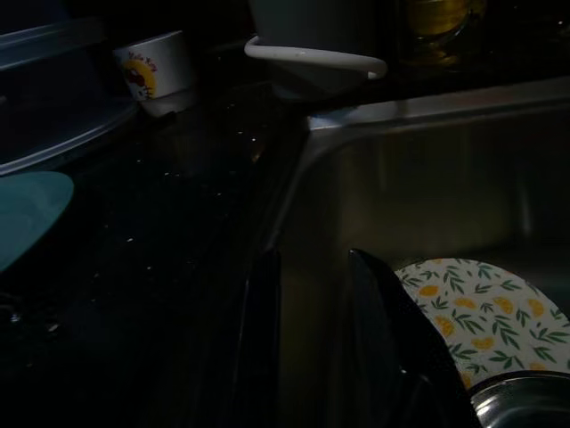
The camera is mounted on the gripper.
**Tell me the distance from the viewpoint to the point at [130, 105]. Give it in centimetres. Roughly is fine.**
42 centimetres.

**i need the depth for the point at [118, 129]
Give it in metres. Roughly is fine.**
0.38 metres.

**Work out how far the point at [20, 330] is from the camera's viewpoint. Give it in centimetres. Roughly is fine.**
15 centimetres.

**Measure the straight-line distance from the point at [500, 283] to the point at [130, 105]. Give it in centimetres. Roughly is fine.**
44 centimetres.

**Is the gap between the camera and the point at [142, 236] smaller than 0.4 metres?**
Yes.

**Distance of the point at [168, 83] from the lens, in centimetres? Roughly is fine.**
40 centimetres.

